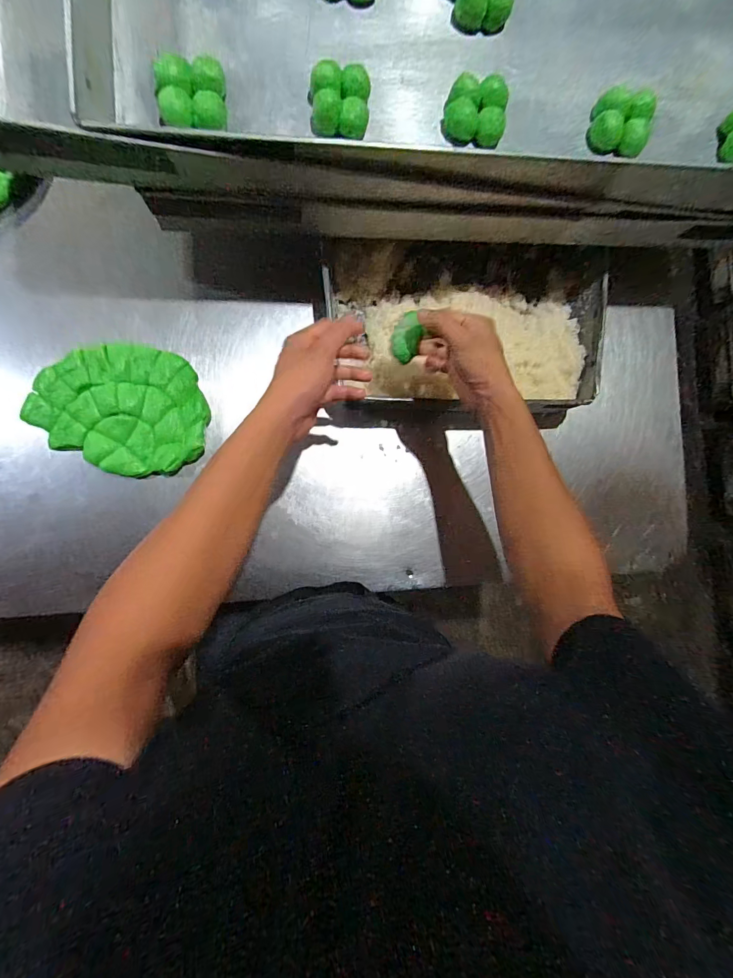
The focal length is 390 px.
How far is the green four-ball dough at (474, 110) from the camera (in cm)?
43.5
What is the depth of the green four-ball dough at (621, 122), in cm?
45.1
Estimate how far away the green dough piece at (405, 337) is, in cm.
45.4
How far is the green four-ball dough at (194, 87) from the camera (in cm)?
39.5
